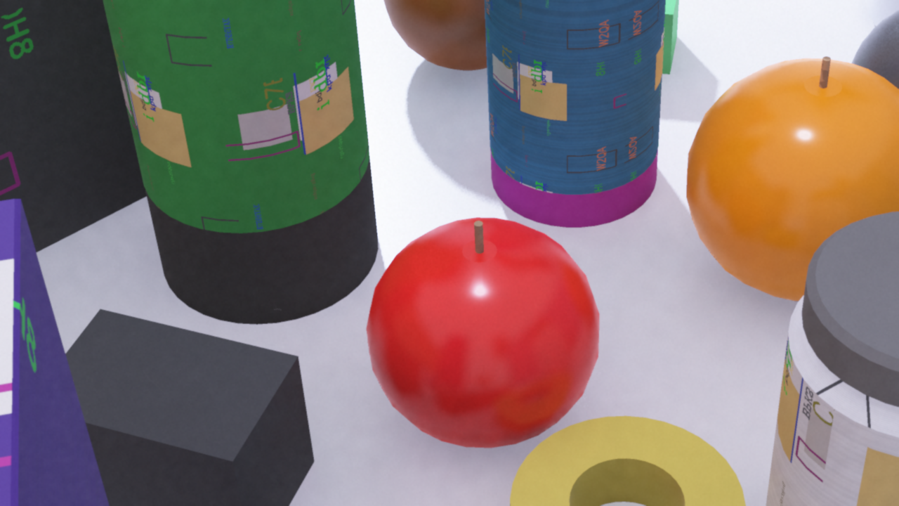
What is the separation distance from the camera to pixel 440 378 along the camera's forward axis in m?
0.444

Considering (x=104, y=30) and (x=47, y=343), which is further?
(x=104, y=30)

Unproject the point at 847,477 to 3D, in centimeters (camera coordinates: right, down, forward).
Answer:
(9.7, 5.4, 38.4)

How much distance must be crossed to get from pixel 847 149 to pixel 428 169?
0.169 meters

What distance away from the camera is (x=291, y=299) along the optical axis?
0.523 meters

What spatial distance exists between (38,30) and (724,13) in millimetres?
287

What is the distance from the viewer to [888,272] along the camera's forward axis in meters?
0.381

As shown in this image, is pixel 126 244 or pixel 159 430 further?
pixel 126 244

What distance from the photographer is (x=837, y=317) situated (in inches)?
14.56

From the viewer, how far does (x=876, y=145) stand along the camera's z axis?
0.476 metres

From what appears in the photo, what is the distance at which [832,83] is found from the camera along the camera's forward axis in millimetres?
490

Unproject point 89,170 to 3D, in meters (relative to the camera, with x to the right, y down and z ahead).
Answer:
(-0.127, -0.029, 0.558)

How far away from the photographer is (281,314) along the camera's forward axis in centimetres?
52.6

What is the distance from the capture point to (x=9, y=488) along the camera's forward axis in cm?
20.5

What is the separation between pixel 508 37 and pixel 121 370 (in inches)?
6.59

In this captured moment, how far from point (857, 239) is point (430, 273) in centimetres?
12.2

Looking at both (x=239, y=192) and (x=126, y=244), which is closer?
(x=239, y=192)

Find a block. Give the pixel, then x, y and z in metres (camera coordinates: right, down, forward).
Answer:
(189,415), at (-0.071, 0.045, 0.436)
